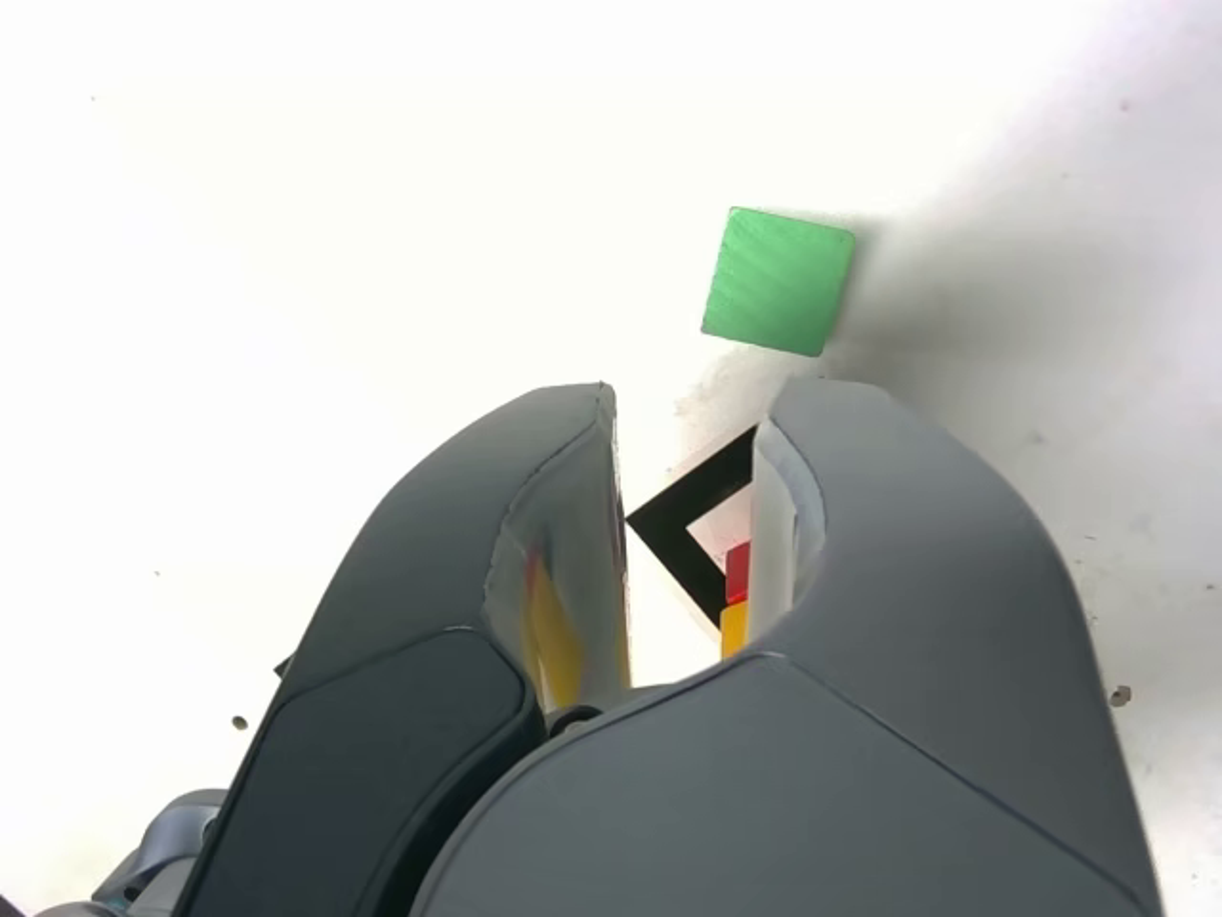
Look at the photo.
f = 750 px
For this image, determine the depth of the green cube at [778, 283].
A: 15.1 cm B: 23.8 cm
B

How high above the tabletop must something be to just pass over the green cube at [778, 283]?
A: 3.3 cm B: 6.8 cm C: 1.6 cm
A

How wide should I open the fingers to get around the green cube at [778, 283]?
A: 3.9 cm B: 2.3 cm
A

